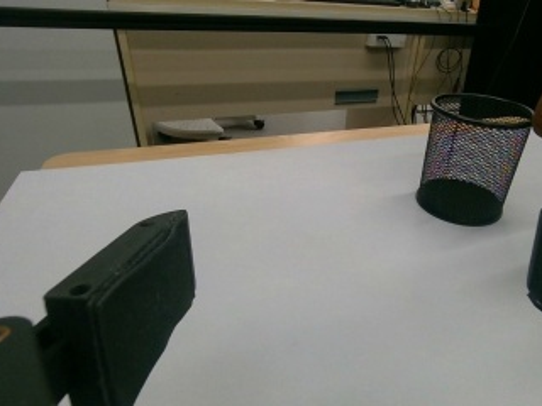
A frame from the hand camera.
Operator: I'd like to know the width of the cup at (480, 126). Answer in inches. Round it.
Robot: 3
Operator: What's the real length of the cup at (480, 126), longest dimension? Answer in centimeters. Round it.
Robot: 12
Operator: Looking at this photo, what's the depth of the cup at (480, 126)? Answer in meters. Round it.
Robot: 0.29
